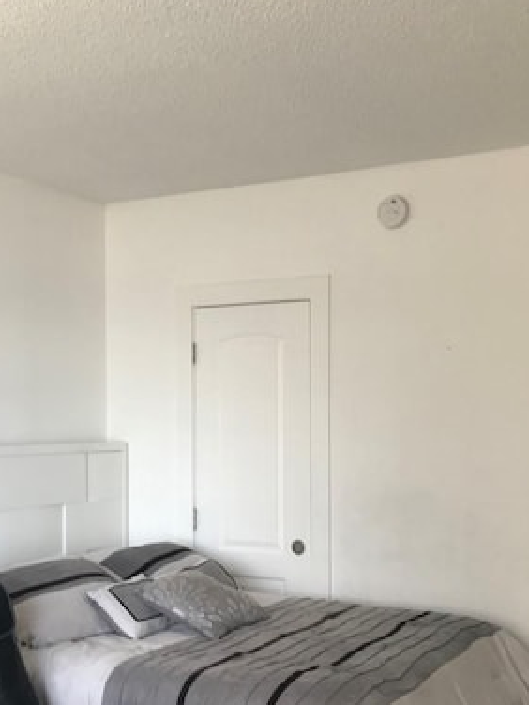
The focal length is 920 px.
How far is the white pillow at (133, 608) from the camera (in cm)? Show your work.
Edges: (111, 583), (143, 639)
Physical size ≈ 25.8 cm
Apparent size = √((143 - 111)² + (639 - 583)²) = 64 px
Depth = focal length × physical size / apparent size = 920 × 25.8 / 64 = 370.9 cm
